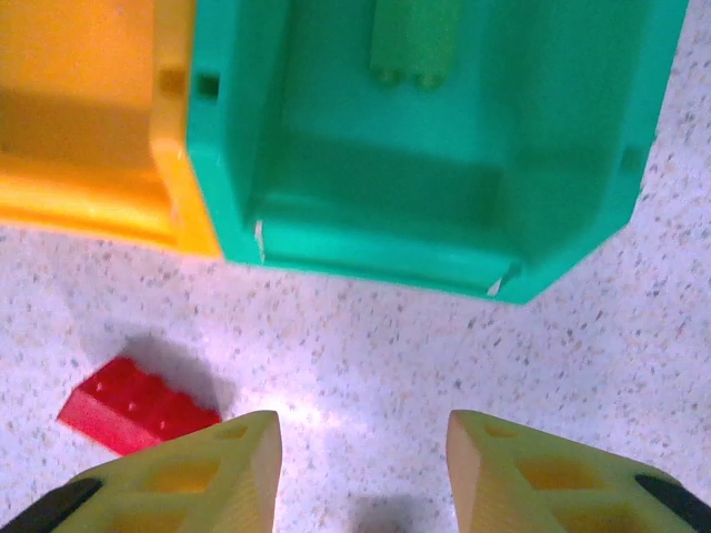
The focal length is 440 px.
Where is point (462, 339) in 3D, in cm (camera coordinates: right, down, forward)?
(5.1, 3.3, 20.9)

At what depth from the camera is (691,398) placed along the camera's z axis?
0.215 metres

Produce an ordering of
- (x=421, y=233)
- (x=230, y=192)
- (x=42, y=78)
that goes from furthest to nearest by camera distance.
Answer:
(x=42, y=78) → (x=421, y=233) → (x=230, y=192)

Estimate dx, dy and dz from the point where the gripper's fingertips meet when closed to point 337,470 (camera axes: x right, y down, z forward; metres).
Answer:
(-0.012, 0.069, 0.132)

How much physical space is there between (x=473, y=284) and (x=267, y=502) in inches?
4.46

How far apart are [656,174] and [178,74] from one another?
196mm

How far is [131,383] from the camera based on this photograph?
19.8 cm

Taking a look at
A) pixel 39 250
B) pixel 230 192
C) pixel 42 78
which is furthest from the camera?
pixel 39 250

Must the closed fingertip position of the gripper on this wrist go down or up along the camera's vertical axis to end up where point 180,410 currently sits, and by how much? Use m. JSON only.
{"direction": "down", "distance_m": 0.031}

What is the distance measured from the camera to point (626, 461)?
0.220ft

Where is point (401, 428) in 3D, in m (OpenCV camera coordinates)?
(0.022, 0.079, 0.220)

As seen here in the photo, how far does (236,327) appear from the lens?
0.684ft

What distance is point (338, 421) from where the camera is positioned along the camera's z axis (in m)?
0.219

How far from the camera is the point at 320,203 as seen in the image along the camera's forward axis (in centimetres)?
18.7

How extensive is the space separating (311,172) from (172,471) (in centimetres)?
13.9

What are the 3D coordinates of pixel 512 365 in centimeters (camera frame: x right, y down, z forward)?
(7.6, 4.6, 21.2)

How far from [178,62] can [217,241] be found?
6.2 centimetres

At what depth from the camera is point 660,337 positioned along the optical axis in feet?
0.681

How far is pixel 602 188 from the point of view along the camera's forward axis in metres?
0.119

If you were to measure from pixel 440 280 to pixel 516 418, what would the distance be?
0.323ft

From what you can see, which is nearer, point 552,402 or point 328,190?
point 328,190

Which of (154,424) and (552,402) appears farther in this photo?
(552,402)

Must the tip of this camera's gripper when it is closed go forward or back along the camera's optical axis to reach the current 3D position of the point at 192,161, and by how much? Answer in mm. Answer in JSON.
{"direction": "forward", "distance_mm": 23}

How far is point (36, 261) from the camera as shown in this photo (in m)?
0.202

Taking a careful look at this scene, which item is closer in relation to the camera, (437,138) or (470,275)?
(470,275)

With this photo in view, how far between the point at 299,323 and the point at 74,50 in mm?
150

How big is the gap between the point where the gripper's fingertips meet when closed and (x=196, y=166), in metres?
0.082
